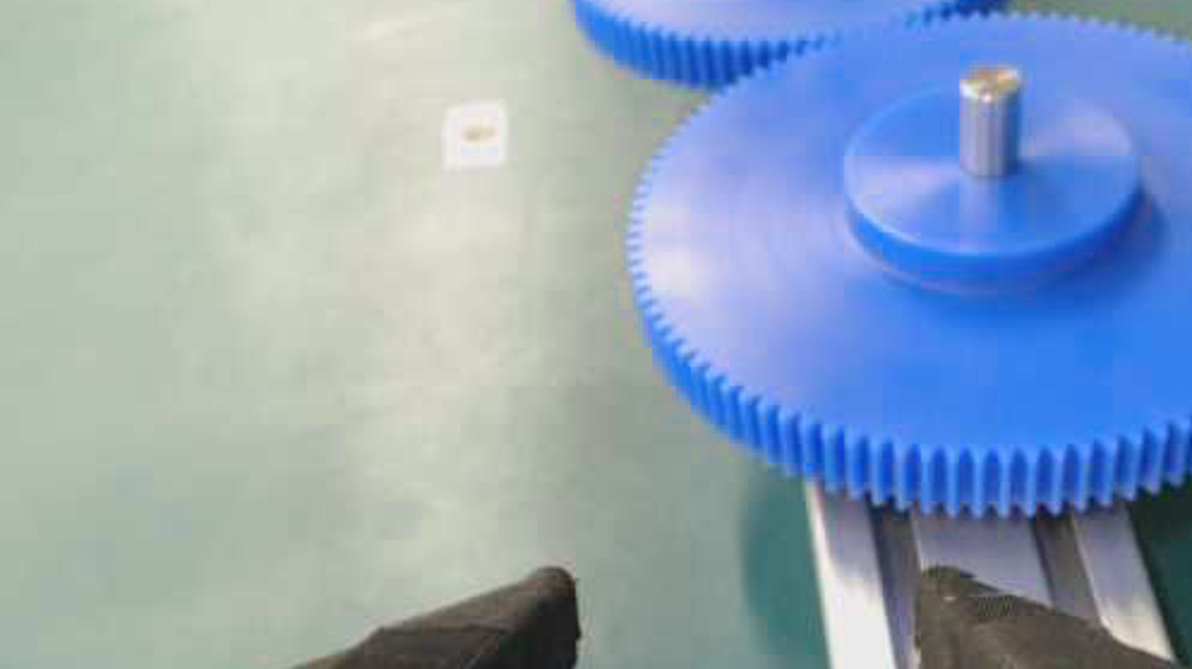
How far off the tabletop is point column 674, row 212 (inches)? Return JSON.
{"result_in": 2.2}
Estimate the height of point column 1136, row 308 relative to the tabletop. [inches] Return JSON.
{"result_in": 2.1}
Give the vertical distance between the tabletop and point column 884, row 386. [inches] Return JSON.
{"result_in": 2.1}
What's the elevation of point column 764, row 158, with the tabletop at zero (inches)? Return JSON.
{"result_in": 2.2}
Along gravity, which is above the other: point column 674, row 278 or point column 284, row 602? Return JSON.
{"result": "point column 674, row 278"}
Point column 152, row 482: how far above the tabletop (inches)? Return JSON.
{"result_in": 0.0}
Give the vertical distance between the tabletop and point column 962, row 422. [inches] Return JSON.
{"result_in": 2.1}
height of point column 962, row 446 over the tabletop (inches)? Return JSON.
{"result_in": 2.1}
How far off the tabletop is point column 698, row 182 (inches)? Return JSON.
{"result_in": 2.2}
